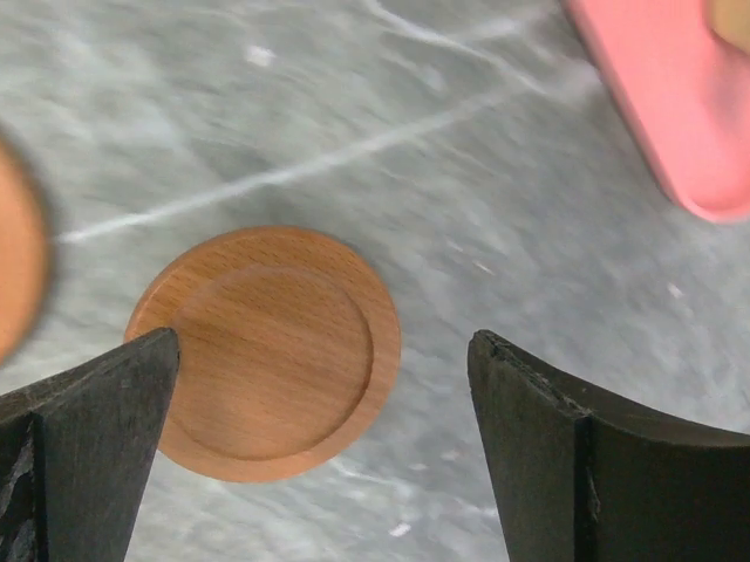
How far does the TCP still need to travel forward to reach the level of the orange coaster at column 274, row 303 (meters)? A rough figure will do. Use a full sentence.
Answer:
For the fingertips to be even with the orange coaster at column 274, row 303, the arm must advance 0.01 m.
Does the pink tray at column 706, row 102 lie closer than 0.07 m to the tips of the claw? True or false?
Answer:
false
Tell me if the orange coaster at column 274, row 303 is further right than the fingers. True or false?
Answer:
false
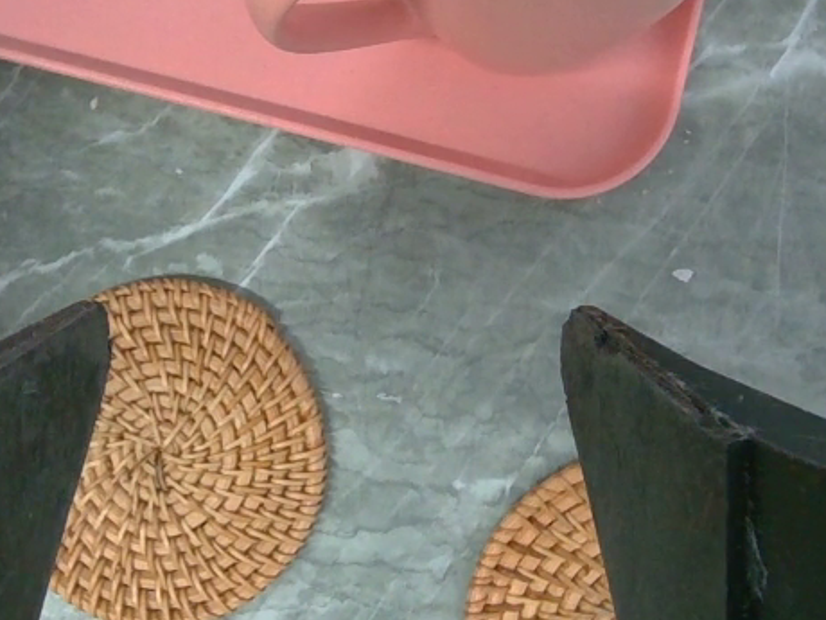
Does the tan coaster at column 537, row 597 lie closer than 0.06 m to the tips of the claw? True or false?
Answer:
false
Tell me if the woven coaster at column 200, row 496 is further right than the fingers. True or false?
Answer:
false
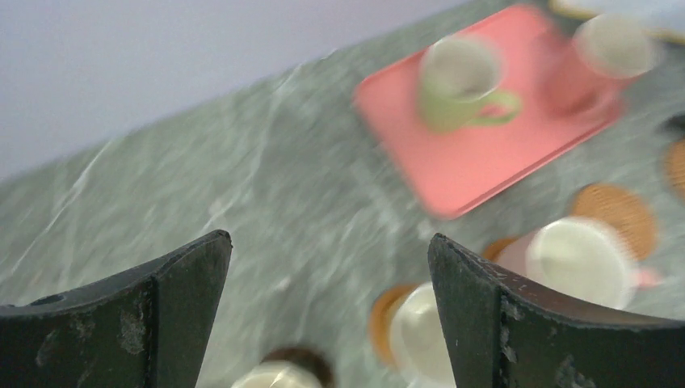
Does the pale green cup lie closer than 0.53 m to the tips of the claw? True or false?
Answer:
true
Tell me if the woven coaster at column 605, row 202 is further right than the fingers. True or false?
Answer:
true
